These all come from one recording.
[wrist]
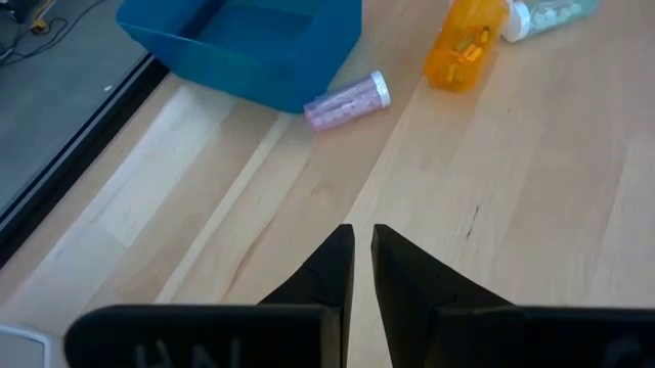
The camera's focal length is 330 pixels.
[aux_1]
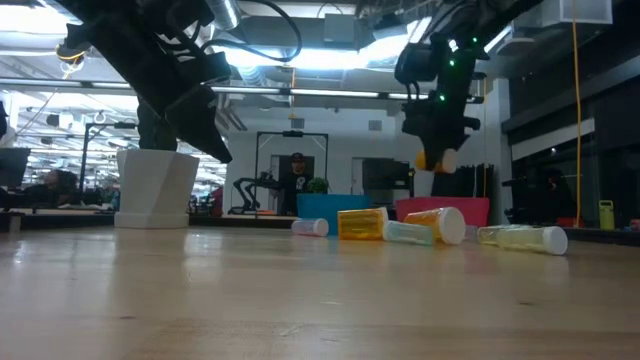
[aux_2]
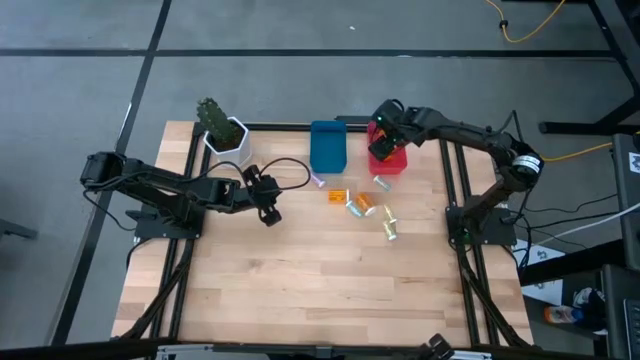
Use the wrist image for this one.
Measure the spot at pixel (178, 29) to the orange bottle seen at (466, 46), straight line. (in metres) 0.265
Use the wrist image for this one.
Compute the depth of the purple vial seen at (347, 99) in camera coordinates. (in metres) 0.244
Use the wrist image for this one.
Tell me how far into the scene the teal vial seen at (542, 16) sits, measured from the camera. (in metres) 0.245
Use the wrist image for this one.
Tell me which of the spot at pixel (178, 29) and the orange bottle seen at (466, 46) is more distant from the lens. spot at pixel (178, 29)
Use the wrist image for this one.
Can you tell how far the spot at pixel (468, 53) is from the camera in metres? 0.234
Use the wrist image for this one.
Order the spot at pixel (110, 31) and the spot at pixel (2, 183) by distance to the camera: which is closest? spot at pixel (2, 183)
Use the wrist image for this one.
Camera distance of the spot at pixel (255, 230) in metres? 0.233
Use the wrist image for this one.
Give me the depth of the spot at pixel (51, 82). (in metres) 1.751
